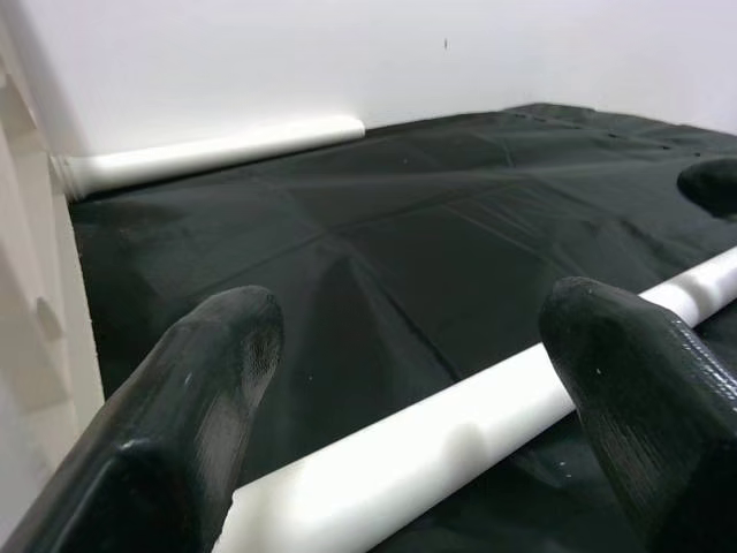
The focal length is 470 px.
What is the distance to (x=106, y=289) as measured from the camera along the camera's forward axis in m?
0.30

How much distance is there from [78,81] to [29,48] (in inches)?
1.72

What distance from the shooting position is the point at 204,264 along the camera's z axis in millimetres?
326

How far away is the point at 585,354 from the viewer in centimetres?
8.3

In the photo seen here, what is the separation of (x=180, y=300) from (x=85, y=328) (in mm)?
54

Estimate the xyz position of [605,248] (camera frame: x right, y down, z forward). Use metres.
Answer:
(0.161, -0.018, 0.326)

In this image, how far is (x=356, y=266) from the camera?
311 mm

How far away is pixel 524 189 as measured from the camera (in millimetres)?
432

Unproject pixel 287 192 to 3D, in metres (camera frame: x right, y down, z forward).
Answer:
(-0.083, -0.078, 0.446)

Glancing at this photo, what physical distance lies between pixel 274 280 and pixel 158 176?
26.0cm

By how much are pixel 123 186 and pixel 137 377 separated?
18.54 inches

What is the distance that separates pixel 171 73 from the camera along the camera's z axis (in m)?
0.50

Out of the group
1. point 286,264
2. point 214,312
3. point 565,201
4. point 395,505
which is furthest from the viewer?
point 565,201

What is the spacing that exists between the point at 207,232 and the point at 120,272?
74 mm

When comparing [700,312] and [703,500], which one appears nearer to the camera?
[703,500]

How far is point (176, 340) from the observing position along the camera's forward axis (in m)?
0.07

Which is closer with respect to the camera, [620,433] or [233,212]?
[620,433]

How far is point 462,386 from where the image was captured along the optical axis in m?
0.18

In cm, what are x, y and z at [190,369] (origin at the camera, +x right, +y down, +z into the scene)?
(-2.5, 1.3, 6.4)

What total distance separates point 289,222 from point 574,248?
0.714ft

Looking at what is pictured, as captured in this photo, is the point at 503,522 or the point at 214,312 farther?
the point at 503,522

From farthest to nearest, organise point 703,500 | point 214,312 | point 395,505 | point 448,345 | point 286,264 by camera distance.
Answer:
point 286,264 > point 448,345 > point 395,505 > point 214,312 > point 703,500

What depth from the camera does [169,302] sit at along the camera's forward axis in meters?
0.28
